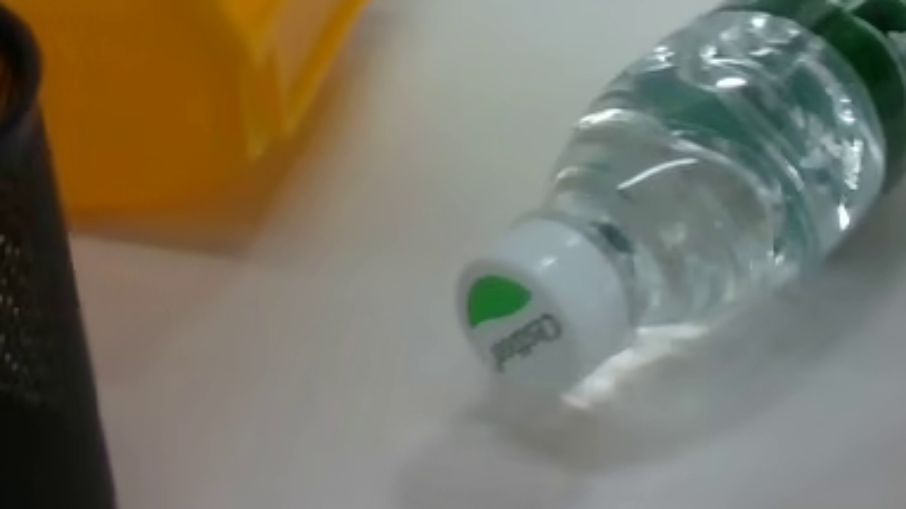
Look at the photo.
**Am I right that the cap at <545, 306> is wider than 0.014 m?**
Yes

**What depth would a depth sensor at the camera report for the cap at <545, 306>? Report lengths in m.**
0.276

